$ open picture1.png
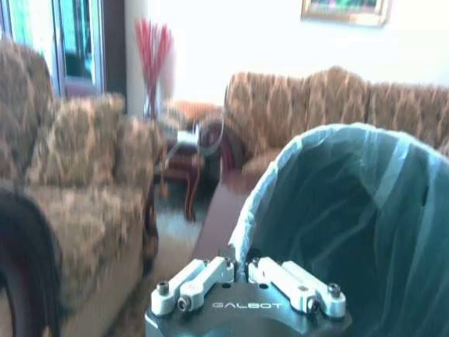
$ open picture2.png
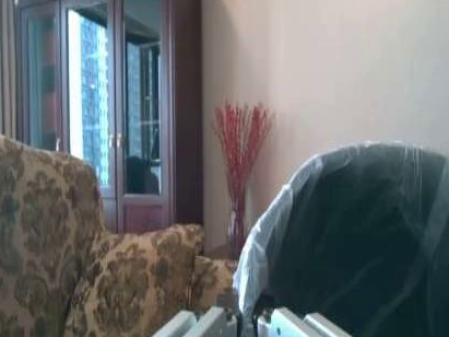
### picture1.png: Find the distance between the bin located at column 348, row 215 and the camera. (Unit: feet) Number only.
0.8

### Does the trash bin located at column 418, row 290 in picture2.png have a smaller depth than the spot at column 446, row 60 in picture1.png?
yes

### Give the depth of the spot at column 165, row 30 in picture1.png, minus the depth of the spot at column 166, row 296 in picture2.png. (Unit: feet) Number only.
5.2

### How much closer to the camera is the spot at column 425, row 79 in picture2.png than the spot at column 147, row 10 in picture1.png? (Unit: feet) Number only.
1.8

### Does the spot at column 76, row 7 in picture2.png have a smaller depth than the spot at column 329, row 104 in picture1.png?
no

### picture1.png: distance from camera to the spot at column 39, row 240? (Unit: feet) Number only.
2.3

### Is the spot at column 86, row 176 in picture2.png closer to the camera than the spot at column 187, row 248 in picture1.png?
yes

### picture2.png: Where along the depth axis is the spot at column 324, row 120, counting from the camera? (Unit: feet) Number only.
7.8

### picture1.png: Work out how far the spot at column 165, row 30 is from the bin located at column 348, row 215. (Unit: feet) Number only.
8.9

